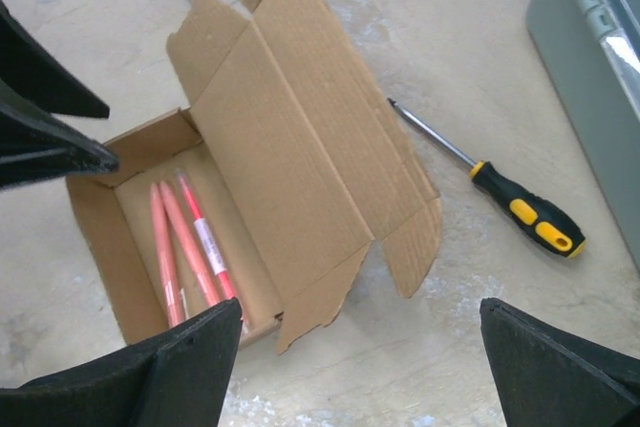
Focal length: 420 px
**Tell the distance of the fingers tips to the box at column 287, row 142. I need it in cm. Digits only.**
14.5

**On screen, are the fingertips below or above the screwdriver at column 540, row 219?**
Below.

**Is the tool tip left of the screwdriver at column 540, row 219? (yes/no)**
Yes.

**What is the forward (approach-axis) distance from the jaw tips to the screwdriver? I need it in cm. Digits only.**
13.3

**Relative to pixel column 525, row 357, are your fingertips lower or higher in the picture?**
Higher.

